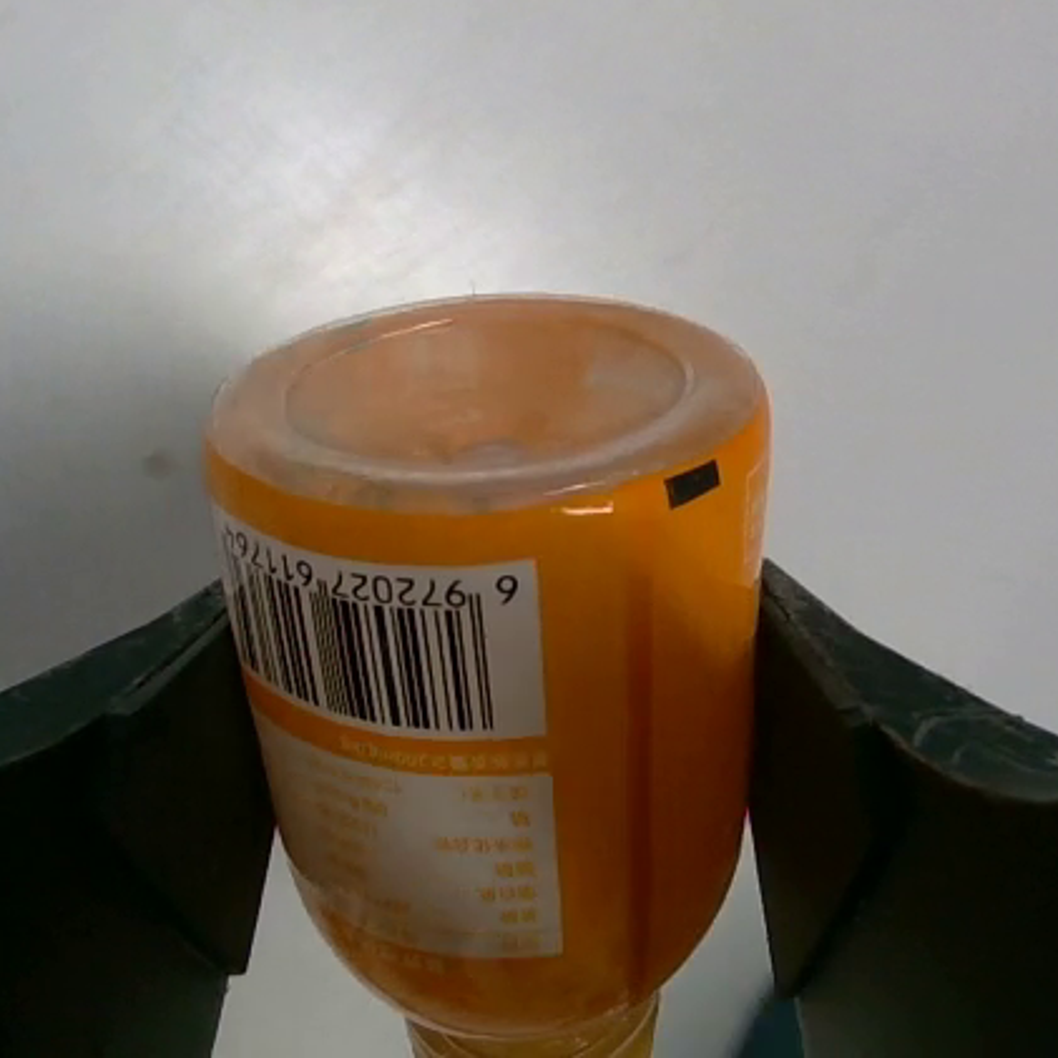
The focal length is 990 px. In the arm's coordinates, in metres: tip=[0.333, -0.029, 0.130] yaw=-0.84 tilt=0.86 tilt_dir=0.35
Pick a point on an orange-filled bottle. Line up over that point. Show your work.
Orange-filled bottle: pixel (498, 606)
Where the gripper would land: (518, 575)
Error right in the image ~ -0.024 m
Error up in the image ~ 0.011 m, after correcting for the viewing angle (in raw pixels, the point is below the landing spot)
Image right, in the arm's axes = (cos(yaw), sin(yaw)) = (cos(-0.84), sin(-0.84)) = (0.667, -0.745)
Image up, in the arm's axes = (-sin(yaw), cos(yaw)) = (0.745, 0.667)
Move = error right * image right + error up * image up = -0.024 * (0.667, -0.745) + 0.011 * (0.745, 0.667) = (-0.008, 0.025) m
Goal = tip + move = (0.333, -0.029) + (-0.008, 0.025) = (0.325, -0.004) m
Distance to move = sqrt((-0.008)**2 + 0.025**2) = 0.026 m
Lined up before moving (within 0.02 m)? 0.026 >= 0.02, so no
